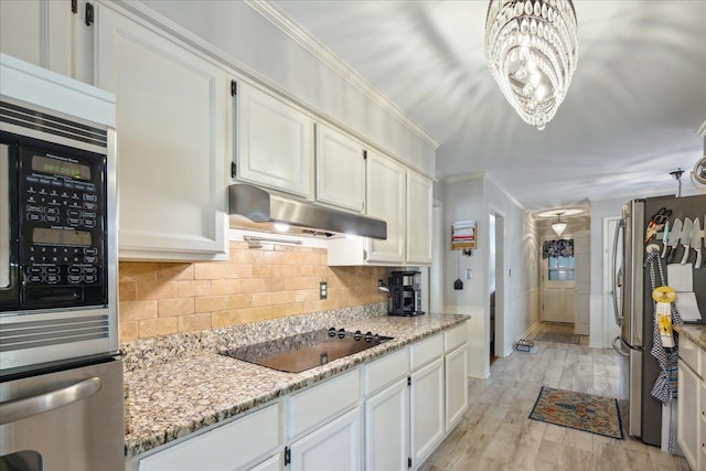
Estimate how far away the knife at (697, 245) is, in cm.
249.8
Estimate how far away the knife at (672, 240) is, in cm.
256.2
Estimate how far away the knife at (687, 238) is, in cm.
252.7
